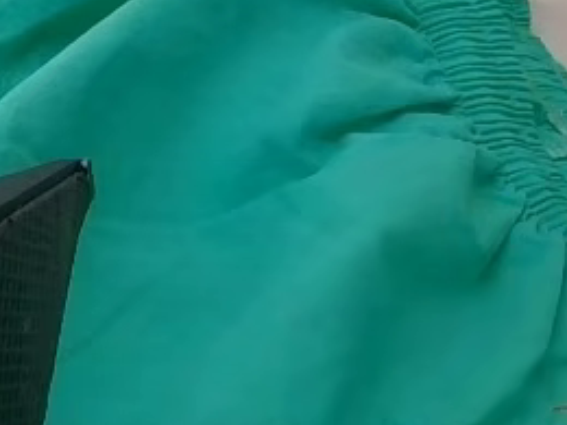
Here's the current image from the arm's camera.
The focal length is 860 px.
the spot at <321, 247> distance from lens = 195 mm
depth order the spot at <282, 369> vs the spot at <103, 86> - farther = the spot at <103, 86>
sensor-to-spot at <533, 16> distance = 358 mm
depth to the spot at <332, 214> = 205 mm
